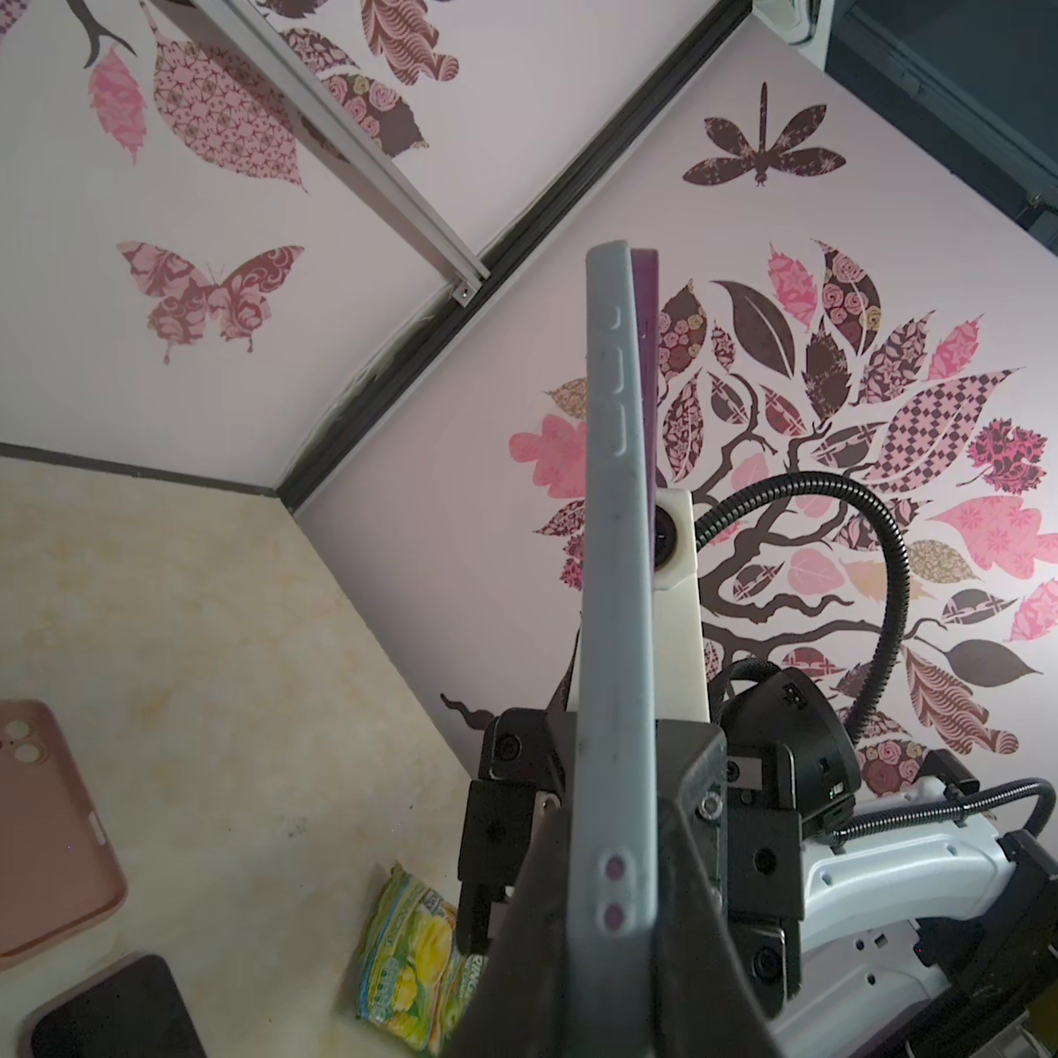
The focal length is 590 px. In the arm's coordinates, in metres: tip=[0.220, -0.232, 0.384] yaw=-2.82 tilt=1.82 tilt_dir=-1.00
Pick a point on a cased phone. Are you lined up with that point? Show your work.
Cased phone: at (611, 596)
Where the gripper would land if it went straight down: below the image
Gap right in the image ~ -0.026 m
Gap up in the image ~ -0.002 m
Image right, in the arm's axes = (cos(yaw), sin(yaw)) = (cos(-2.82), sin(-2.82)) = (-0.949, -0.316)
Image up, in the arm's axes = (-sin(yaw), cos(yaw)) = (0.316, -0.949)
Move = gap right * image right + gap up * image up = -0.026 * (-0.949, -0.316) + (-0.002) * (0.316, -0.949) = (0.024, 0.010) m
Target = tip + move = (0.220, -0.232) + (0.024, 0.010) = (0.244, -0.222) m
Length of the move = sqrt(0.024**2 + 0.010**2) = 0.026 m
Lined up (within 0.02 m)? 0.026 >= 0.02, so no
